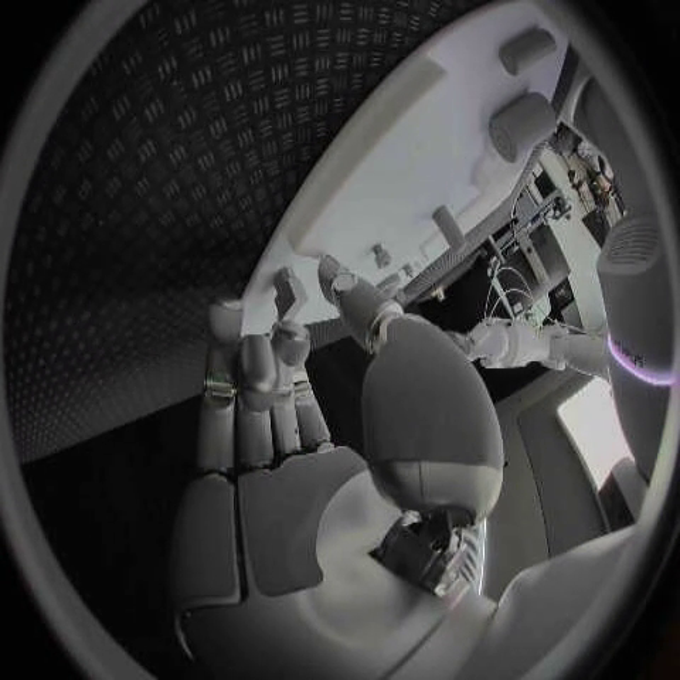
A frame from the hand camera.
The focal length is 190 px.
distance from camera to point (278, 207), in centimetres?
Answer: 9.0 centimetres
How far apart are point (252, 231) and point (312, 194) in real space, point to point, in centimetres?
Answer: 3.6 centimetres
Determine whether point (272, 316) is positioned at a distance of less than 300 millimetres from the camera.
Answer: Yes
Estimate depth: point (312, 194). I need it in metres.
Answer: 0.084 metres
